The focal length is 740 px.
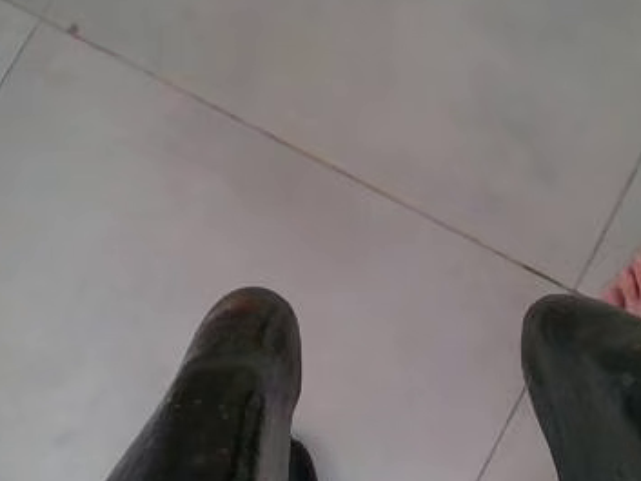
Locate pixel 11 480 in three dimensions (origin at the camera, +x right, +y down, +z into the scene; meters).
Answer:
(-0.279, 0.216, 0.655)

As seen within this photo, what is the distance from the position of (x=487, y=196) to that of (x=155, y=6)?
367 millimetres

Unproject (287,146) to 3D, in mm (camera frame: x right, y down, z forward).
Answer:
(-31, -88, 692)

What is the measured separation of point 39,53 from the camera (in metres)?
0.720

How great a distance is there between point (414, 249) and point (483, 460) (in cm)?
19.7

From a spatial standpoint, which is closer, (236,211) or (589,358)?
(589,358)

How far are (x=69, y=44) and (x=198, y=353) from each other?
708 millimetres

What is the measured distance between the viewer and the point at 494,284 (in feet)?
2.173

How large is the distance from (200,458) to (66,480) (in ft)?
2.159

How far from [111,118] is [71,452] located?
312 mm

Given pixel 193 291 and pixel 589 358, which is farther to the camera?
pixel 193 291

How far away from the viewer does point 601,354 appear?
0.076 metres

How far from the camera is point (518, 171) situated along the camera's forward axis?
0.679m

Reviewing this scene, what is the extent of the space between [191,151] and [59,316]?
7.70 inches

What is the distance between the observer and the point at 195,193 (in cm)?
68.9

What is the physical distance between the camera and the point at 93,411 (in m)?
0.660

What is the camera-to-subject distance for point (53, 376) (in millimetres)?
667

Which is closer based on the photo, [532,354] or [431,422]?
[532,354]

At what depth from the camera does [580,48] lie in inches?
27.42

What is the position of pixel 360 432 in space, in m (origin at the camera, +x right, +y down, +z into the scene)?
(0.035, 0.170, 0.642)

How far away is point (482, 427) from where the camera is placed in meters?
0.638
